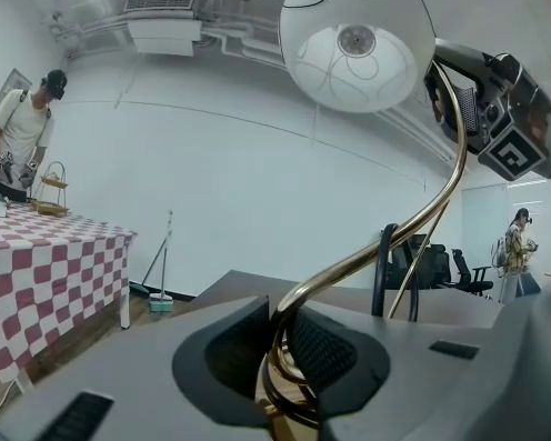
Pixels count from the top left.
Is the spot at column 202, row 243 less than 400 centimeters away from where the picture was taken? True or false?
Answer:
True
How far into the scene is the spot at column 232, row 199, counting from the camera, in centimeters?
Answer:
172.1 centimeters
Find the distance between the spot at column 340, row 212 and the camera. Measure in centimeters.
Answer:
201.9 centimeters
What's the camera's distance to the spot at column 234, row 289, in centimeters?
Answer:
51.4 centimeters
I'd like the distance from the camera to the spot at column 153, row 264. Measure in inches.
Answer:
59.7 inches
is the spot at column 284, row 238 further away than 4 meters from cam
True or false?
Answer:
False
